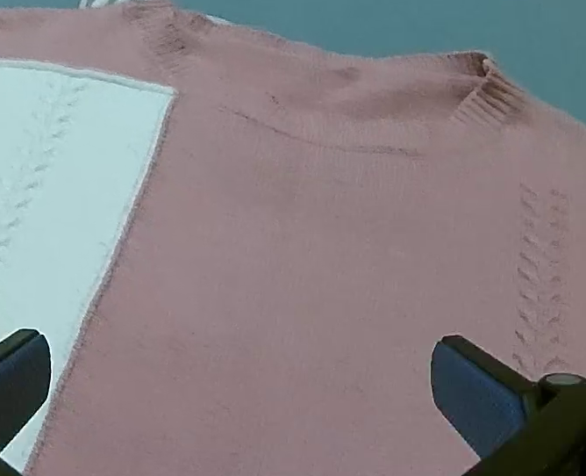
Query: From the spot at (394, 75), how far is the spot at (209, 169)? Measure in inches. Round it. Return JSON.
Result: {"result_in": 5}
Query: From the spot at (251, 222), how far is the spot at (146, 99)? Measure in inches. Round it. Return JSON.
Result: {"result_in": 3}
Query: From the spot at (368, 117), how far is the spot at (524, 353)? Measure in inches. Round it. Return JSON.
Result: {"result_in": 5}
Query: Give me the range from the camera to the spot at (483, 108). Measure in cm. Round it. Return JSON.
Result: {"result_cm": 33}
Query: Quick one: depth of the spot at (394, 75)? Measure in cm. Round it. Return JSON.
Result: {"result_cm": 34}
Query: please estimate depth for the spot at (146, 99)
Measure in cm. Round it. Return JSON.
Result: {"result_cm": 30}
